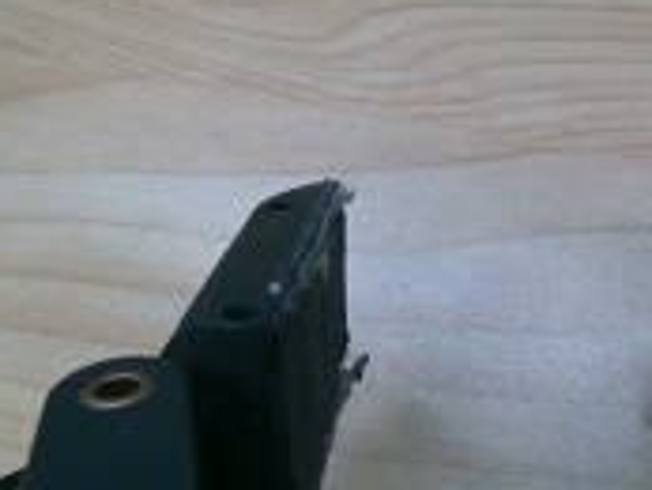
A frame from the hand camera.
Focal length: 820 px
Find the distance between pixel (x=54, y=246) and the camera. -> 5.8 inches
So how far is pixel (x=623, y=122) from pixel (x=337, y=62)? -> 2.2 inches
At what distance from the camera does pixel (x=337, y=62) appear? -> 6.1 inches
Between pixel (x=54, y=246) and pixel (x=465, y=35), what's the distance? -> 3.2 inches
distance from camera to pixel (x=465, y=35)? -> 6.0 inches
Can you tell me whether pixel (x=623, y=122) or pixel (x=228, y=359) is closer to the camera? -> pixel (x=228, y=359)
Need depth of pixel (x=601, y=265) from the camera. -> 4.8 inches
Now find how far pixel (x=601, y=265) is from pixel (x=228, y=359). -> 2.7 inches
